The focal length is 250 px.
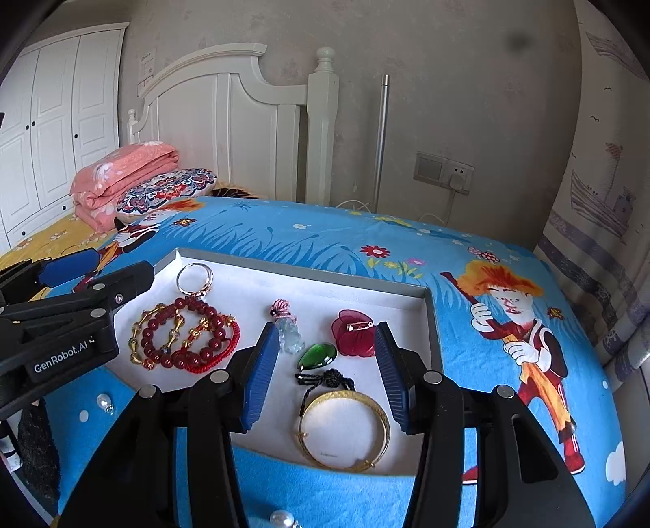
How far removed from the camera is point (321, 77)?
0.570 metres

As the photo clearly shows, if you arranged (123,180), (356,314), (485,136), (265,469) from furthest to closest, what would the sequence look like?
(123,180), (485,136), (356,314), (265,469)

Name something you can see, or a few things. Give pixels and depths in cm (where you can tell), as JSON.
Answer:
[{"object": "pink knot", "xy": [287, 329], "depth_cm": 19.9}, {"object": "plain gold bangle", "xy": [345, 431]}, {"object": "red flower brooch", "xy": [354, 331], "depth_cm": 18.9}, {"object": "green teardrop pendant", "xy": [319, 355], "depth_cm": 18.7}]

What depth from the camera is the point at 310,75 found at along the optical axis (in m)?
0.575

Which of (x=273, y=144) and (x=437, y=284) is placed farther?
(x=273, y=144)

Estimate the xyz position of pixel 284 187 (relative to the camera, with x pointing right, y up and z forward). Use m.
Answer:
(-0.150, 0.287, 0.843)

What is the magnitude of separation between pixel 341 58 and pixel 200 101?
636 millimetres

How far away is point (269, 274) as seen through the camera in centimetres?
25.3

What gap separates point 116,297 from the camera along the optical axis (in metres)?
0.097

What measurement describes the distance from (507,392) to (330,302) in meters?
0.191

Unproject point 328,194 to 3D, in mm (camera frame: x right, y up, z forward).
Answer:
(5, 244, 802)

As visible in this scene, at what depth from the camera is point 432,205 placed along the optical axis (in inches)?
27.25

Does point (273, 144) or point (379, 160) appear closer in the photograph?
point (379, 160)

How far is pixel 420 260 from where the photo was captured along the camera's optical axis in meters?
0.330

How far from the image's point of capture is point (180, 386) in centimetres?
15.5

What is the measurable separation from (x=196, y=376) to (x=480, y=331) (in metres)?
0.270

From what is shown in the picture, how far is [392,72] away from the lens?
21.21 inches

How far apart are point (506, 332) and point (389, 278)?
15.5cm
